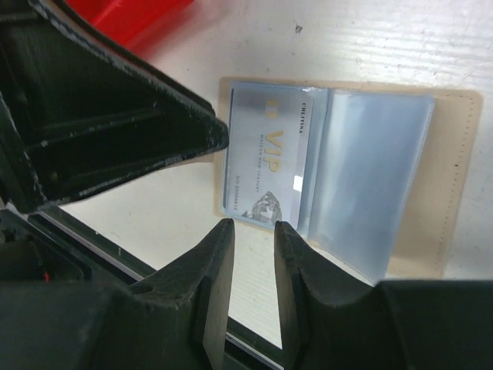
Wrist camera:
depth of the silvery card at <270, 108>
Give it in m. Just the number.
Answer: 0.220
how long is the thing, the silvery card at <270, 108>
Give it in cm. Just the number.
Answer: 9.5
